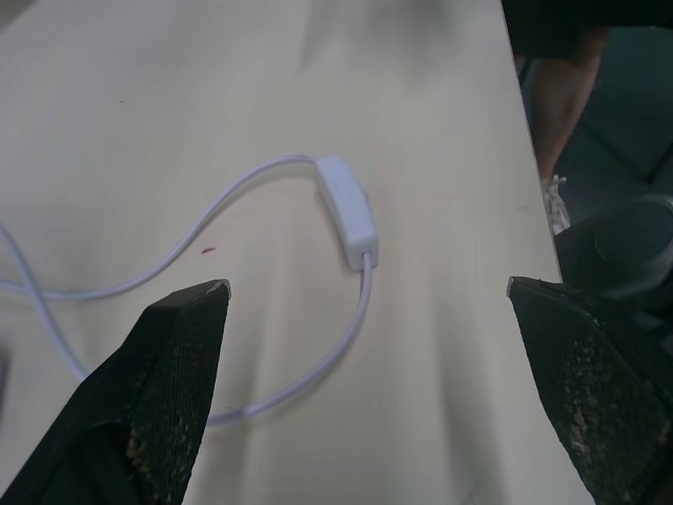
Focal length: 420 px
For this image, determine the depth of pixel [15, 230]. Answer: Roughly 9.0 inches
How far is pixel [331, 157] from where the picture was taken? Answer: Roughly 7.9 inches
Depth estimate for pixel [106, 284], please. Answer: Roughly 7.9 inches
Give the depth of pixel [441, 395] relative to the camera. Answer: Roughly 6.1 inches
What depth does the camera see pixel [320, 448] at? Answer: Roughly 5.9 inches
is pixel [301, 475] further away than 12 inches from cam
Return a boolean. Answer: False
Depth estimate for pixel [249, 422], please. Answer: Roughly 6.2 inches
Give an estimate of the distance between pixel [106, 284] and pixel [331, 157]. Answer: Roughly 5.0 inches
